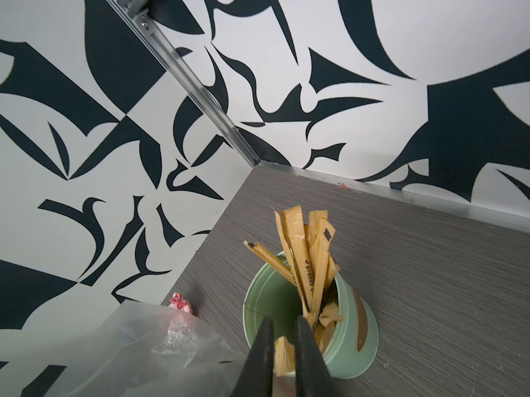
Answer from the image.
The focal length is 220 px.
In this image, the mint-green round holder @ (271,299) sits on the gripper's left.
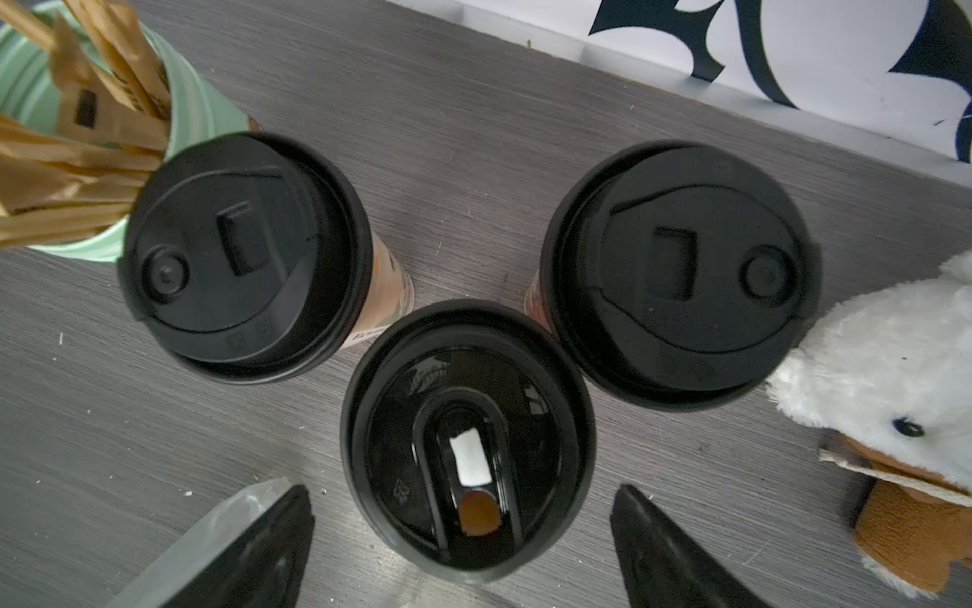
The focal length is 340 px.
In this image, the brown paper-wrapped stick @ (96,157) sits on the gripper's left.
